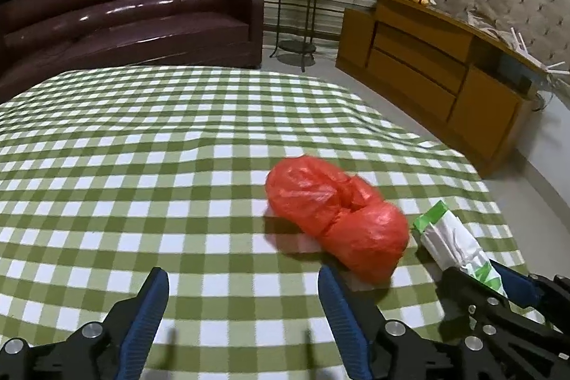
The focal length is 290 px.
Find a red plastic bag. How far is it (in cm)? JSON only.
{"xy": [331, 204], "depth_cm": 15.9}
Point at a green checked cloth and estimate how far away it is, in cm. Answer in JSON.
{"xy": [40, 215], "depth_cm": 18.7}
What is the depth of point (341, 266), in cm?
17.1
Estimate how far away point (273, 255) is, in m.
0.18
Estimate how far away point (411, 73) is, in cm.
135.8
